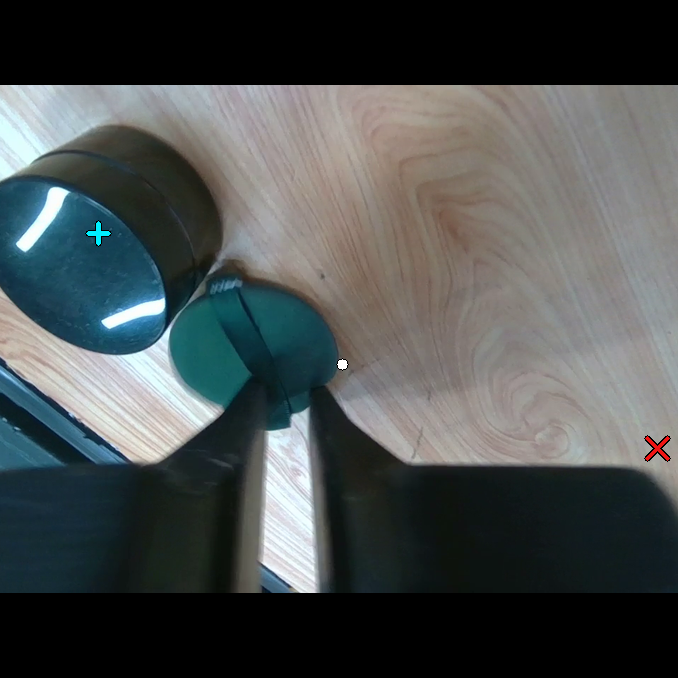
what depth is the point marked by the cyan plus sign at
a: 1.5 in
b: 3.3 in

b

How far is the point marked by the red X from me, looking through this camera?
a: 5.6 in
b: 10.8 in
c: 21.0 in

a

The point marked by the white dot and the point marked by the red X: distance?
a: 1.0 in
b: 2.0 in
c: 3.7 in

c

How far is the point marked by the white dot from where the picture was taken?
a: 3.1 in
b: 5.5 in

b

